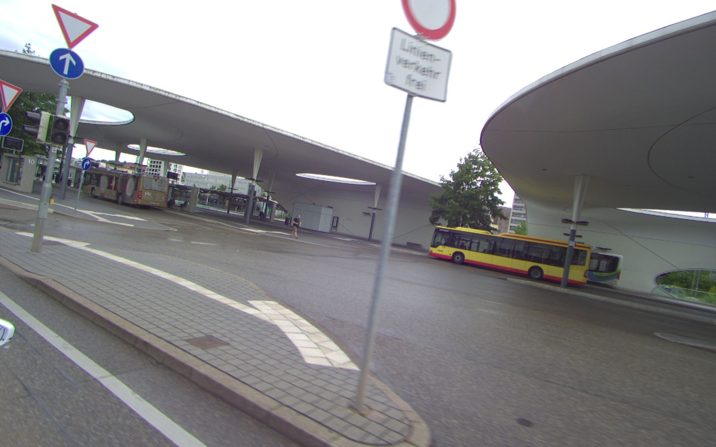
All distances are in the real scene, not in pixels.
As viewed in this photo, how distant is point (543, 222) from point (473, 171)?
14.6m

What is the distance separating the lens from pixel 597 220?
3802 centimetres

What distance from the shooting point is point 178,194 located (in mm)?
39754

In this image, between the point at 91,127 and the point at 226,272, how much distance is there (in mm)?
44993

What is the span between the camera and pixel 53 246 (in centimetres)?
857

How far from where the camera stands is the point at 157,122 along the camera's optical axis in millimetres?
30135

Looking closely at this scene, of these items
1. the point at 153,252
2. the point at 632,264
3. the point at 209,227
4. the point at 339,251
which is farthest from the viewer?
the point at 632,264

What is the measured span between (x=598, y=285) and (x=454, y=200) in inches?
532

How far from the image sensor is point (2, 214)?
13725 mm

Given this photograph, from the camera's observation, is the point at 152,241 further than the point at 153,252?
Yes

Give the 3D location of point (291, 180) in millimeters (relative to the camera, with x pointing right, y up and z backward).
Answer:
(-10403, 7758, -55680)

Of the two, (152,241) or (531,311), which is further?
(152,241)

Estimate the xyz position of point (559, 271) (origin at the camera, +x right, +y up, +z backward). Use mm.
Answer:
(14664, -2662, -26991)

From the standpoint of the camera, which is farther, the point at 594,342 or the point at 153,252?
the point at 153,252

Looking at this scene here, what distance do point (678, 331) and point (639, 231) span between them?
99.6ft

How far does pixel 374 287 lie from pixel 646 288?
125 ft

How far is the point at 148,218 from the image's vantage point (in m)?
23.1

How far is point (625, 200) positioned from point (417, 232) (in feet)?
85.3

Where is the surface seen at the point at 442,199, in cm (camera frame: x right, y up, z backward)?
(785, 305, -3468)

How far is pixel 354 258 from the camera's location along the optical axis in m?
19.2

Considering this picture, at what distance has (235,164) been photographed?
4889 cm

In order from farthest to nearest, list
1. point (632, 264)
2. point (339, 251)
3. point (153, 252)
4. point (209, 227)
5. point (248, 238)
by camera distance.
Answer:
point (632, 264) > point (209, 227) > point (339, 251) > point (248, 238) > point (153, 252)

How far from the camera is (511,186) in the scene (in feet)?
106
